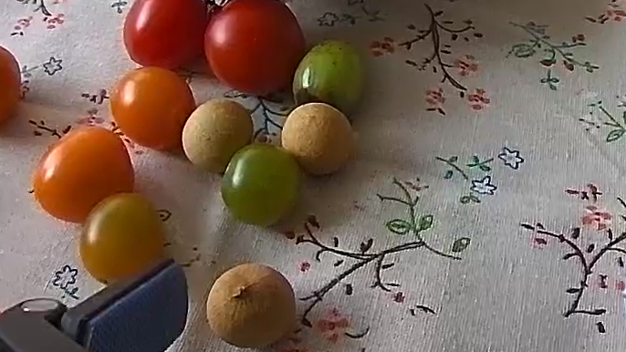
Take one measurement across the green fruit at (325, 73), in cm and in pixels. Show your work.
Real size ≈ 2.5 cm
Endpoints: (297, 67), (364, 82)
Size in pixels = √((364 - 297)² + (82 - 67)²) = 69 px
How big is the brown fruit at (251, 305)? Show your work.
Real size ≈ 2.6 cm
Endpoints: (205, 305), (295, 305)
Size in pixels = 295 - 205 = 90 px
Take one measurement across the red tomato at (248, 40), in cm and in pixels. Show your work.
Real size ≈ 3.8 cm
Endpoints: (209, 22), (297, 63)
Size in pixels = √((297 - 209)² + (63 - 22)²) = 97 px
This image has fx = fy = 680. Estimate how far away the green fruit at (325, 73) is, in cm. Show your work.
Depth = focal length · real size / size in pixels = 680 · 2.5 / 69 = 24.6 cm
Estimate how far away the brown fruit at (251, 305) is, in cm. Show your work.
Depth = focal length · real size / size in pixels = 680 · 2.6 / 90 = 19.6 cm
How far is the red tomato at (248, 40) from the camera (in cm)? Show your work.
Depth = focal length · real size / size in pixels = 680 · 3.8 / 97 = 26.6 cm
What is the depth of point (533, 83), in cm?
27.4
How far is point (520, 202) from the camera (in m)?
0.234
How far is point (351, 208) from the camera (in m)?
0.228
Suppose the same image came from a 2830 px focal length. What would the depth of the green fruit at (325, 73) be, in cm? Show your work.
Depth = focal length · real size / size in pixels = 2830 · 2.5 / 69 = 102.5 cm
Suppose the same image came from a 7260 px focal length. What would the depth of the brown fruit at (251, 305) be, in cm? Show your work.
Depth = focal length · real size / size in pixels = 7260 · 2.6 / 90 = 209.7 cm
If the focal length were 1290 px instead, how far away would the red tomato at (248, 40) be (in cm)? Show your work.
Depth = focal length · real size / size in pixels = 1290 · 3.8 / 97 = 50.5 cm
